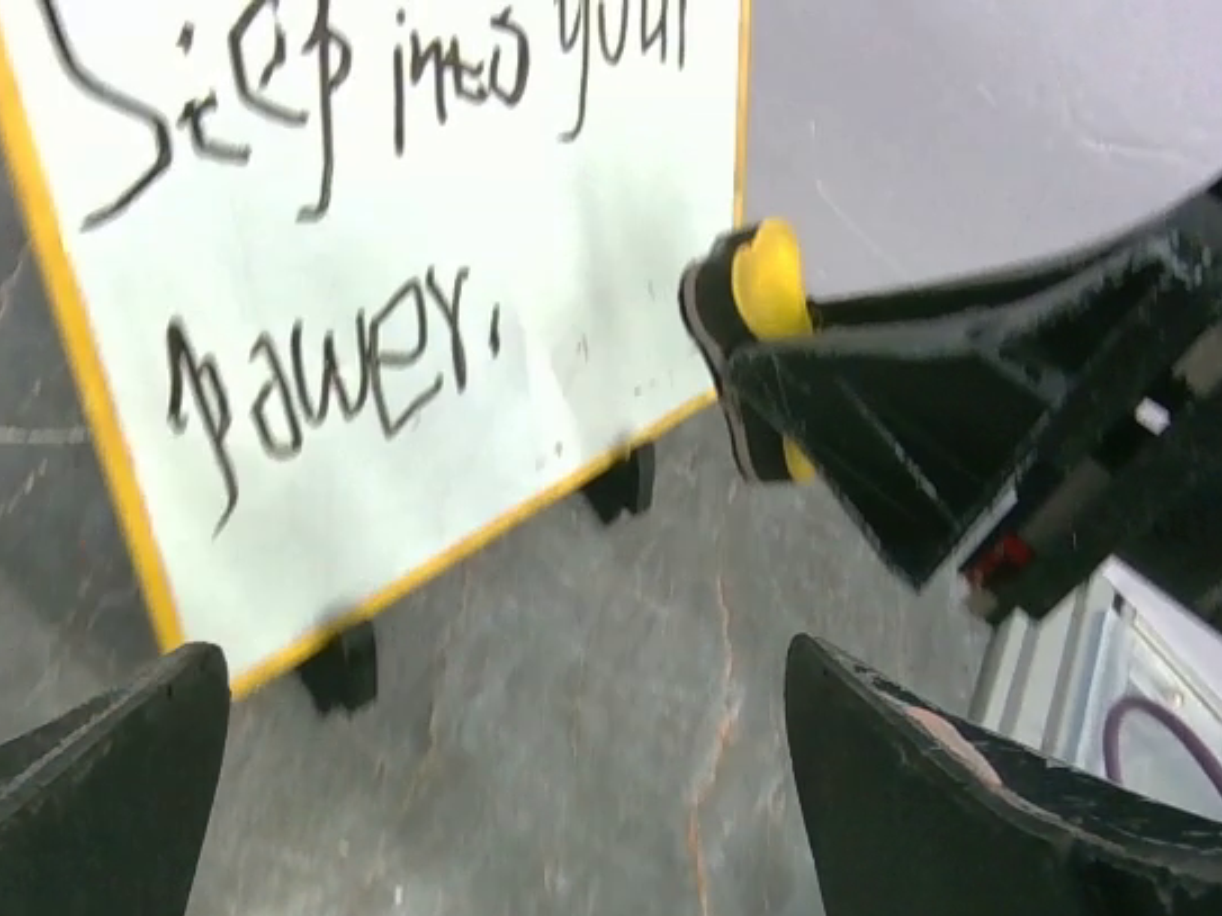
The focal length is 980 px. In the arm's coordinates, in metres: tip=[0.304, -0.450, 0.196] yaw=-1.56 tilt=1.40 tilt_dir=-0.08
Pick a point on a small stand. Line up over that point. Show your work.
Small stand: at (336, 674)
Where the gripper would land: (229, 861)
Error right in the image ≈ 0.023 m
Error up in the image ≈ 0.057 m
Image right, in the arm's axes = (cos(yaw), sin(yaw)) = (cos(-1.56), sin(-1.56)) = (0.011, -1.000)
Image up, in the arm's axes = (-sin(yaw), cos(yaw)) = (1.000, 0.011)
Move = error right × image right + error up × image up = 0.023 × (0.011, -1.000) + 0.057 × (1.000, 0.011) = (0.057, -0.022) m
Goal = tip + move = (0.304, -0.450) + (0.057, -0.022) = (0.361, -0.472) m
Distance to move = √(0.057² + (-0.022)²) = 0.061 m
Lined up before moving (within 0.02 m)? 0.061 ≥ 0.02, so no
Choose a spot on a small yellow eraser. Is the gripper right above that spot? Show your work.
Small yellow eraser: at (768, 264)
Where the gripper would land: (229, 861)
Error right in the image ≈ 0.085 m
Error up in the image ≈ 0.131 m
Image right, in the arm's axes = (cos(yaw), sin(yaw)) = (cos(-1.56), sin(-1.56)) = (0.011, -1.000)
Image up, in the arm's axes = (-sin(yaw), cos(yaw)) = (1.000, 0.011)
Move = error right × image right + error up × image up = 0.085 × (0.011, -1.000) + 0.131 × (1.000, 0.011) = (0.132, -0.084) m
Goal = tip + move = (0.304, -0.450) + (0.132, -0.084) = (0.436, -0.534) m
Distance to move = √(0.132² + (-0.084)²) = 0.156 m
Lined up (within 0.02 m)? 0.156 ≥ 0.02, so no
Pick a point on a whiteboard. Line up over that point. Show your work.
Whiteboard: at (376, 201)
Where the gripper would land: (229, 861)
Error right in the image ≈ -0.006 m (measured parallel to the ground, though from here the point appears right of the landing spot)
Error up in the image ≈ 0.162 m
Image right, in the arm's axes = (cos(yaw), sin(yaw)) = (cos(-1.56), sin(-1.56)) = (0.011, -1.000)
Image up, in the arm's axes = (-sin(yaw), cos(yaw)) = (1.000, 0.011)
Move = error right × image right + error up × image up = -0.006 × (0.011, -1.000) + 0.162 × (1.000, 0.011) = (0.162, 0.008) m
Goal = tip + move = (0.304, -0.450) + (0.162, 0.008) = (0.466, -0.442) m
Distance to move = √(0.162² + 0.008²) = 0.162 m
Lined up before moving (within 0.02 m)? 0.162 ≥ 0.02, so no
